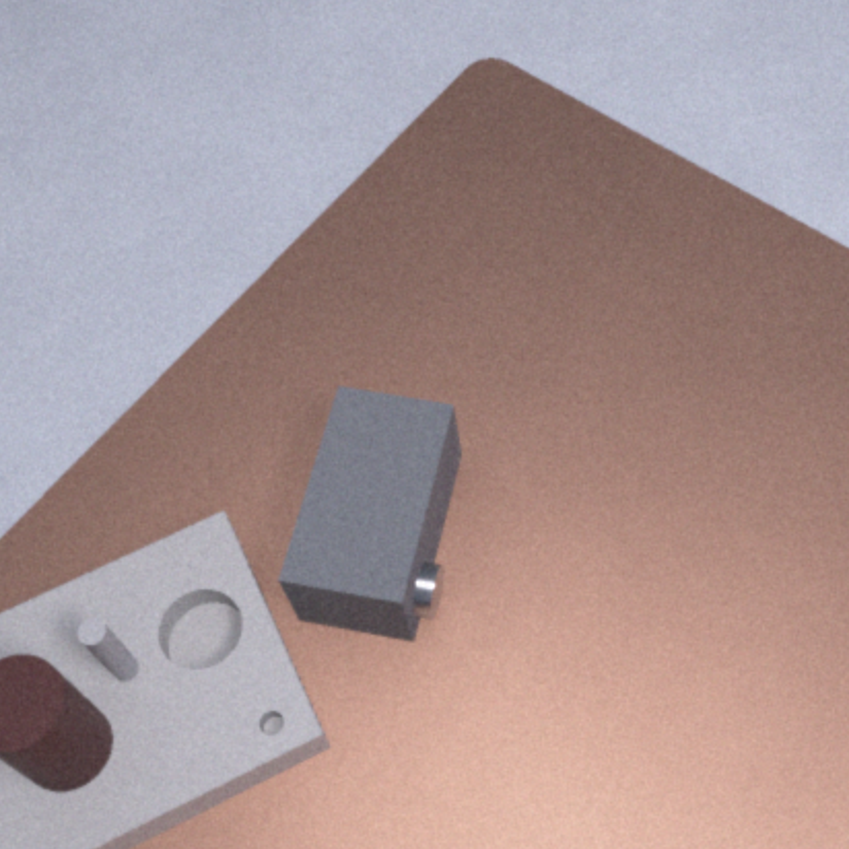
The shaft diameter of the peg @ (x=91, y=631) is 1.1 centimetres.
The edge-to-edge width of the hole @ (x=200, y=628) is 3.6 centimetres.
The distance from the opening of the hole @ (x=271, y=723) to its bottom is 0.8 centimetres.
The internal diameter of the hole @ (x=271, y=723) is 1.0 centimetres.
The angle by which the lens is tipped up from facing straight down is 29°.
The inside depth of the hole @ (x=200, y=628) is 1.7 centimetres.
